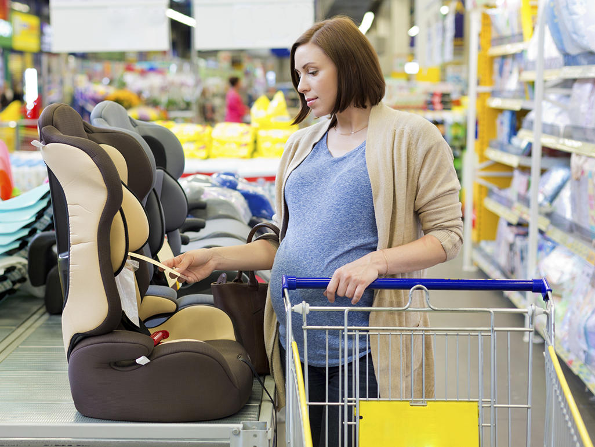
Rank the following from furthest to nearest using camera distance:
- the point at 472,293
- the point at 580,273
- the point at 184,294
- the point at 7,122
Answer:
the point at 7,122, the point at 472,293, the point at 580,273, the point at 184,294

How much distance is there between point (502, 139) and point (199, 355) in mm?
4540

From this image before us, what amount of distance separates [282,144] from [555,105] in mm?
2301

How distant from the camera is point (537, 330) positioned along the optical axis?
14.1 ft

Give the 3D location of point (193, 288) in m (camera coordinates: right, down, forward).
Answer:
(-0.40, 0.25, 2.58)

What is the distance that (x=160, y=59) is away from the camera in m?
10.3

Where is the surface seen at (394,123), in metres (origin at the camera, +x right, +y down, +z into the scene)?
(0.23, -0.24, 1.61)

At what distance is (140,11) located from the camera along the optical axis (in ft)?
18.5

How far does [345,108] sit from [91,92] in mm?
6033

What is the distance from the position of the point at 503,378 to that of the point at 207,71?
683 cm

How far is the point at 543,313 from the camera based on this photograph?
130 cm

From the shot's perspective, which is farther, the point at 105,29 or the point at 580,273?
the point at 105,29

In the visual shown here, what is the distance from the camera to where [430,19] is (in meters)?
12.4

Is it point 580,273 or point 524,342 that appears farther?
point 524,342

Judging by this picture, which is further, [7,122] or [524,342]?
[7,122]

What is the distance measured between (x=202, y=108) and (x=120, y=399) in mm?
6861

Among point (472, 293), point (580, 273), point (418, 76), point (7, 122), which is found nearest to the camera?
point (580, 273)

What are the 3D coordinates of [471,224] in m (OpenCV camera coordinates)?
(1.61, 0.01, 6.17)

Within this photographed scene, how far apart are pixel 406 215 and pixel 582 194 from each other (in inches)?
82.6

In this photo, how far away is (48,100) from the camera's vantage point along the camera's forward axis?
8516mm

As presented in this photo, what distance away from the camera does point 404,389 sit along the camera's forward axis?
1.61m

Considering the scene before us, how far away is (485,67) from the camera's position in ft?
19.1

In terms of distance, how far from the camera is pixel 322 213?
5.31 feet
